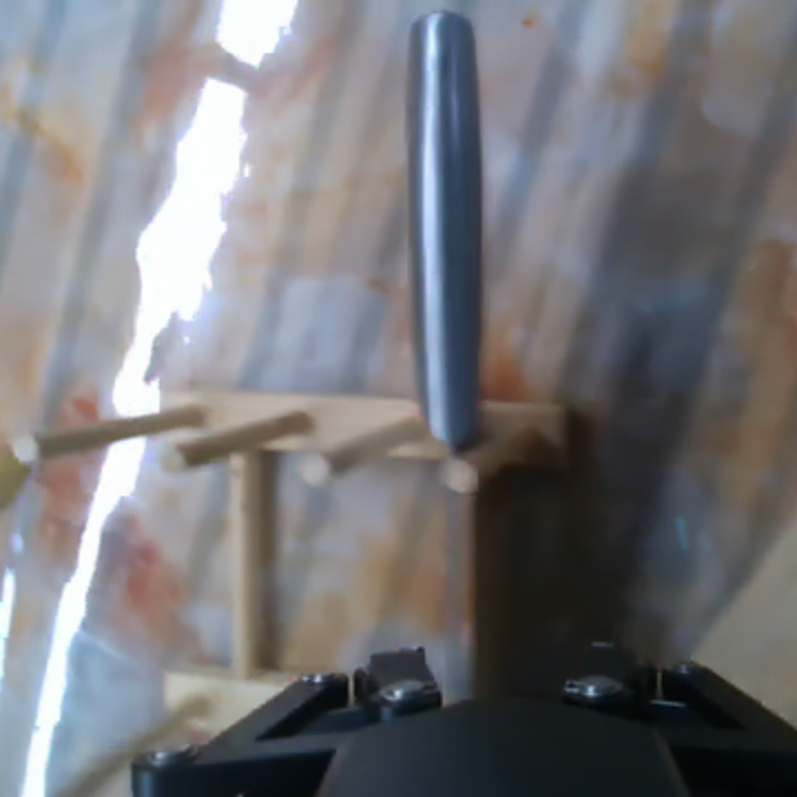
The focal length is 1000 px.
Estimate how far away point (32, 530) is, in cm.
41.4
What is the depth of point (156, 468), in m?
0.401
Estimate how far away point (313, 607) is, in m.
0.392
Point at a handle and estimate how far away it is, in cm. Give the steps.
Position in the image: (441, 100)
Edges: (410, 231), (481, 231)
Size in pixels = 481 − 410 = 71 px
True size ≈ 1.9 cm
Distance from the camera = focal length × true size ÷ size in pixels = 1000 × 1.9 ÷ 71 = 26.8 cm
